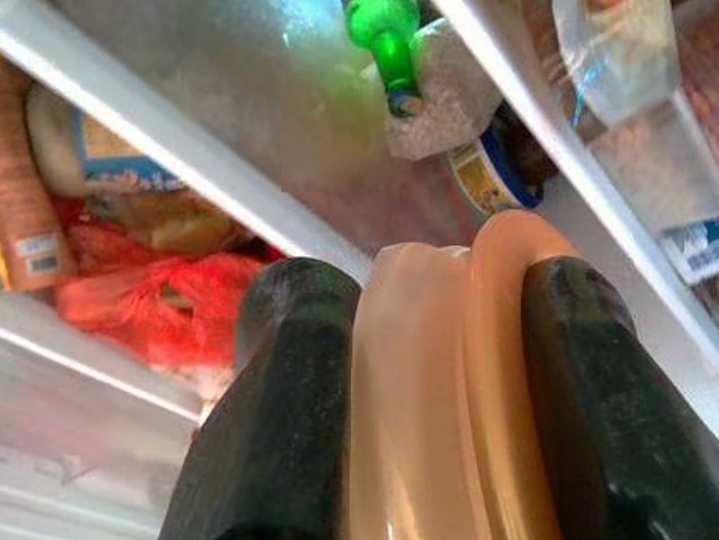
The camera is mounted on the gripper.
Q: Camera distance of the point at 161,254 (cm)?
A: It's roughly 47.1 cm from the lens.
Q: Where along the depth axis is the point at 287,230, counting from the camera (cm)?
A: 35.9 cm from the camera.
Q: What distance is the point at 644,125 from the camera at (cm)?
A: 29.1 cm.
